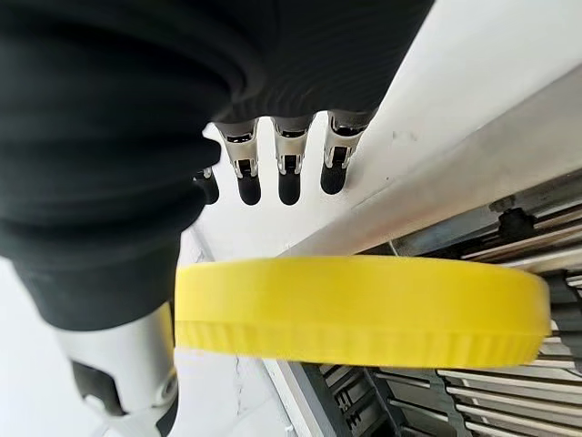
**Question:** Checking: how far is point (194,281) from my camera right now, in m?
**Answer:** Approx. 0.143 m

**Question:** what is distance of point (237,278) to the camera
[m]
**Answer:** Approx. 0.132 m

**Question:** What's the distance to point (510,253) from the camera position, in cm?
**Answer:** Approx. 16.8 cm

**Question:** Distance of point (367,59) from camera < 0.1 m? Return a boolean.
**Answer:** True

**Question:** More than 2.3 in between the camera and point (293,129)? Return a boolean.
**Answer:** True

